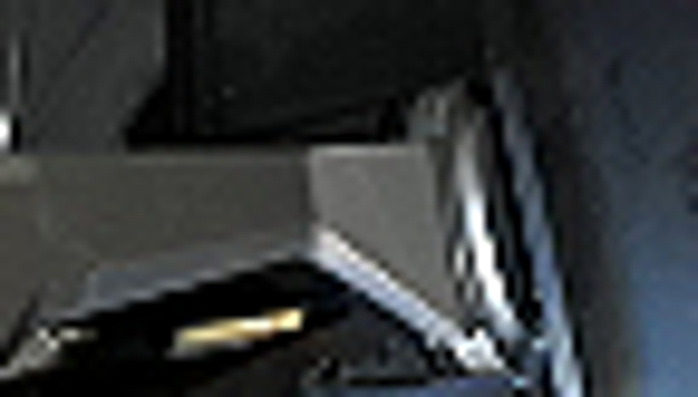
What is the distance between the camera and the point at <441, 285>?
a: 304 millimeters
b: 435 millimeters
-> a
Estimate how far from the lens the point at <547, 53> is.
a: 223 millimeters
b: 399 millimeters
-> b
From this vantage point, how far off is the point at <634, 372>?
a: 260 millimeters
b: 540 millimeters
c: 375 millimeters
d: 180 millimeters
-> c
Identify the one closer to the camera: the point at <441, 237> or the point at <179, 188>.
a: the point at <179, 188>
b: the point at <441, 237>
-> a
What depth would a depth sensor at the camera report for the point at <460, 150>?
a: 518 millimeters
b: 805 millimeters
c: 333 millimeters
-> c
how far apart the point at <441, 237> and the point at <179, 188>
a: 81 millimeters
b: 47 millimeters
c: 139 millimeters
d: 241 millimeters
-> c
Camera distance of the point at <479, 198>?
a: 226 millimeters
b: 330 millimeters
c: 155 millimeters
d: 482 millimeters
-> b
